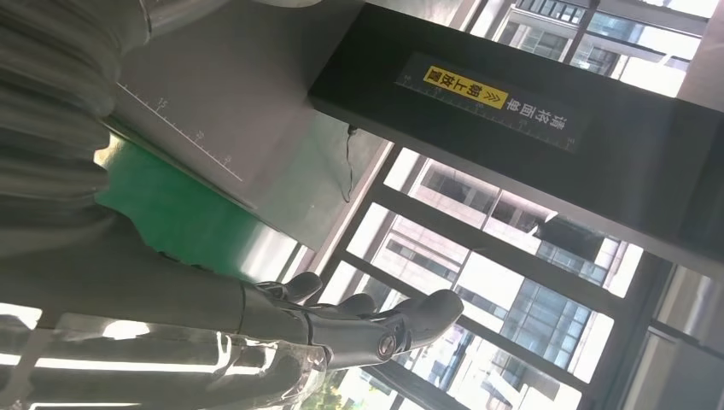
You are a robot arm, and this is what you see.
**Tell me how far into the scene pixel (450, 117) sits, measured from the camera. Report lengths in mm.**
About 397 mm

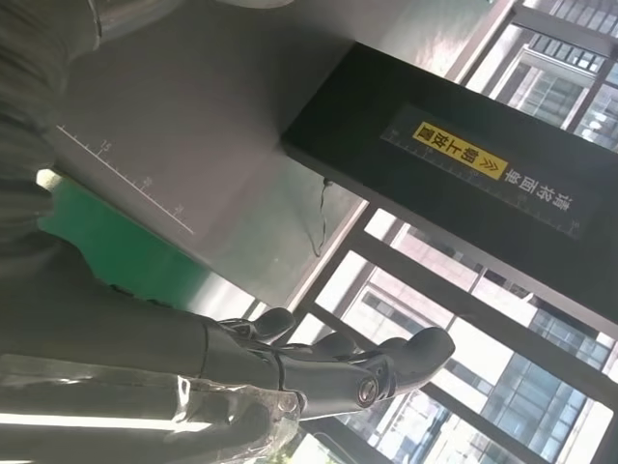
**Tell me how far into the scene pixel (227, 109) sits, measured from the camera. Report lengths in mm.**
About 356 mm

